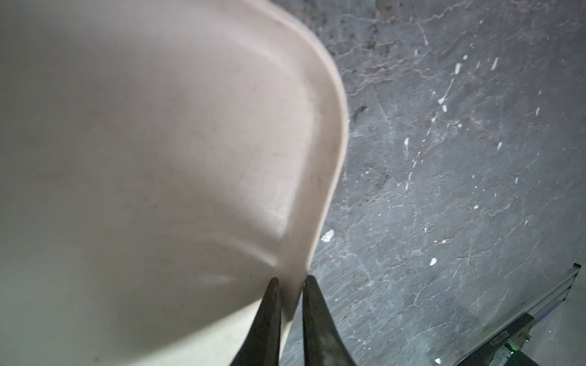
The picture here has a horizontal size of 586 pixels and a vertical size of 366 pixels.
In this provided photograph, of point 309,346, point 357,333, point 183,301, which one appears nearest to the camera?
point 309,346

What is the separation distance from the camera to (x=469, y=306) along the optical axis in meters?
0.22

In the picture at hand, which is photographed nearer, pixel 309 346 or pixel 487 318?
pixel 309 346

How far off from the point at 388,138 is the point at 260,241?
7.8cm

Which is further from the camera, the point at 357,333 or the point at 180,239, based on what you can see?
the point at 357,333

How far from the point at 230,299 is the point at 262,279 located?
16mm

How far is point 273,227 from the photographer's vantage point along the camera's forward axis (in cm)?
9.1

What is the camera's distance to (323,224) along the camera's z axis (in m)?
0.10

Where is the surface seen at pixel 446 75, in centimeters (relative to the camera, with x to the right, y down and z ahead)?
(8.2, -4.9, 10.9)

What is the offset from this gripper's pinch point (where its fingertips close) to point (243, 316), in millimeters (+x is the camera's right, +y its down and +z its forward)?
(-22, 12, 2)

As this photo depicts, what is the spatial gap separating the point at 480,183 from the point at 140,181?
0.694ft

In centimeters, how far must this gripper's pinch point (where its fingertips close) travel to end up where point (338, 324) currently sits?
6.2

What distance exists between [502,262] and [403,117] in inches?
9.57

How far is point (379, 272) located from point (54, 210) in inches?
6.07

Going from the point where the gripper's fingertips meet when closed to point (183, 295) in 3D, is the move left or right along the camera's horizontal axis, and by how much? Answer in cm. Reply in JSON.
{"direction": "left", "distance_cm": 4.3}

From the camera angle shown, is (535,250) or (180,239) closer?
(180,239)

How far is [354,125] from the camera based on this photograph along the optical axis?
0.09 meters

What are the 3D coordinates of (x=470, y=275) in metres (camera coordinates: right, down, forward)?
(0.170, 0.091, 0.196)

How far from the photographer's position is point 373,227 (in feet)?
0.39

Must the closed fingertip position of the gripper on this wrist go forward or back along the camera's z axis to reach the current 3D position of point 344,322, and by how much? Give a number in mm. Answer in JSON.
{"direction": "forward", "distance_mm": 39}

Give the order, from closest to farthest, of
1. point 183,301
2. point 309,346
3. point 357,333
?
point 309,346
point 183,301
point 357,333

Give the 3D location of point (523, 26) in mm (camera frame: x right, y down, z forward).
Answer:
(141, -84, 124)

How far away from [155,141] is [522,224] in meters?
0.34

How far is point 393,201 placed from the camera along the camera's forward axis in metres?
0.12

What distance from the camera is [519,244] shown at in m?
0.23

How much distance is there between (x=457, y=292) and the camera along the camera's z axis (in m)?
0.19

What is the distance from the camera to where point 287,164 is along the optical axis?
85 mm
